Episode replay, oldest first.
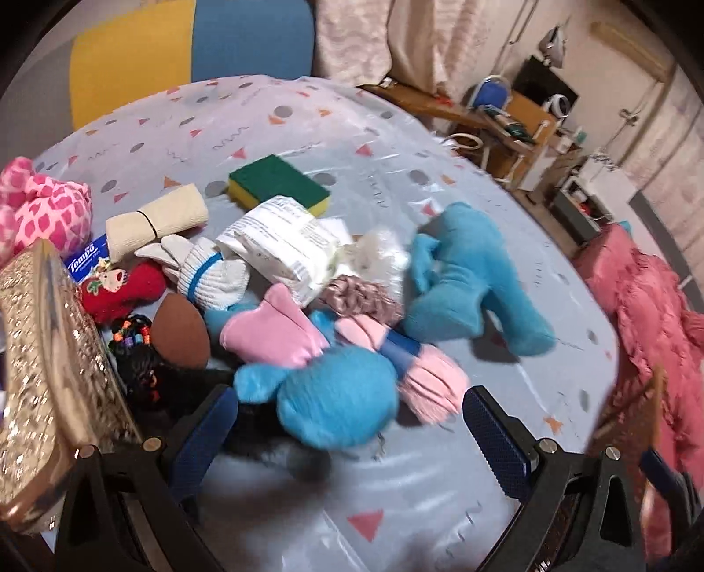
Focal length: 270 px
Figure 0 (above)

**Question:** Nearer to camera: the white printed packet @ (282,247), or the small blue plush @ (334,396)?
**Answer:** small blue plush

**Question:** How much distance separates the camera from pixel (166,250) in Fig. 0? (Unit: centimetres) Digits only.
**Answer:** 19.1

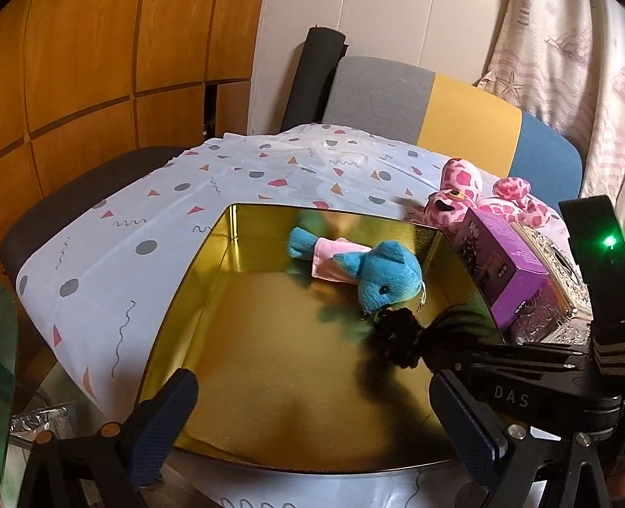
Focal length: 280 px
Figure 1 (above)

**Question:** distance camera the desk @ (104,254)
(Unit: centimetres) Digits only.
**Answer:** 29.8

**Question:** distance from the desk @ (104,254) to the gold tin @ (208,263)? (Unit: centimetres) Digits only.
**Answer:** 17.7

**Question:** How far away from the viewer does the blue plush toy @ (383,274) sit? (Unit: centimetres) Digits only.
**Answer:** 25.2

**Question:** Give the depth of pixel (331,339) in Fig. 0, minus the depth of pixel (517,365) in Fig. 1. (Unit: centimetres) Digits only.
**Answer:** 7.3

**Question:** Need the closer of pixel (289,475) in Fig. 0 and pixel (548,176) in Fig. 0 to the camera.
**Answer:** pixel (289,475) in Fig. 0

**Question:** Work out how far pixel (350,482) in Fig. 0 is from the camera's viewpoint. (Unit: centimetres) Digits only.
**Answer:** 16.3

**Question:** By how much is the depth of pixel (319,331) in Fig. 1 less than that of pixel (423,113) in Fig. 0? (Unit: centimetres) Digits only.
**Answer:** 42.8

